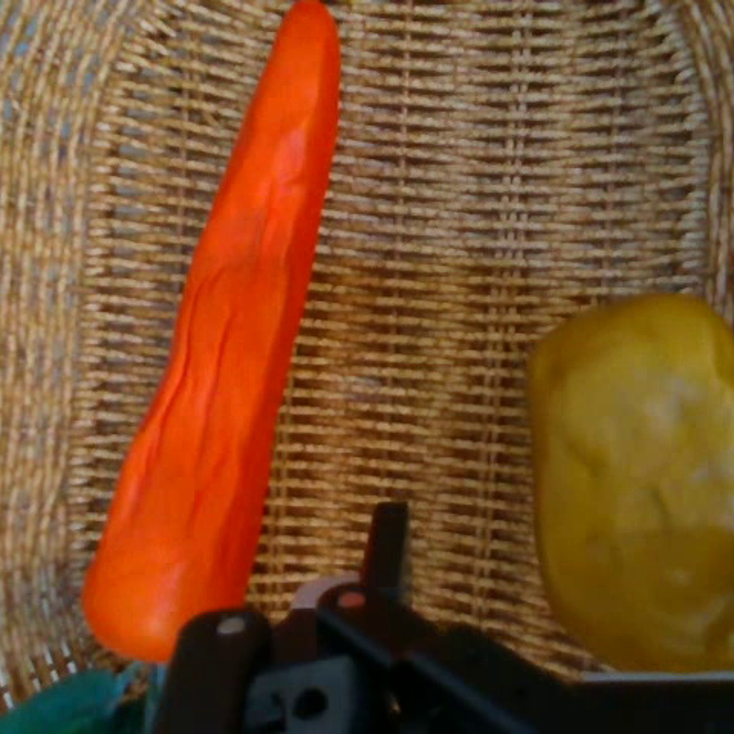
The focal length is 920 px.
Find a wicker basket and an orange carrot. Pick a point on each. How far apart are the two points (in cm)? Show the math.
Wicker basket: at (487, 231), depth: about 25.4 cm
Orange carrot: at (242, 354), depth: about 23.1 cm
Gap across the image: about 7.1 cm
Depth gap = 25.4 - 23.1 = 2.3 cm
Total distance = sqrt(gap across the image^2 + depth gap^2) = sqrt(7.1^2 + 2.3^2) = 7.5 cm
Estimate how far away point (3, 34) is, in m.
0.247
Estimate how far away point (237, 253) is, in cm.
23.3
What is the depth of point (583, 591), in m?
0.205
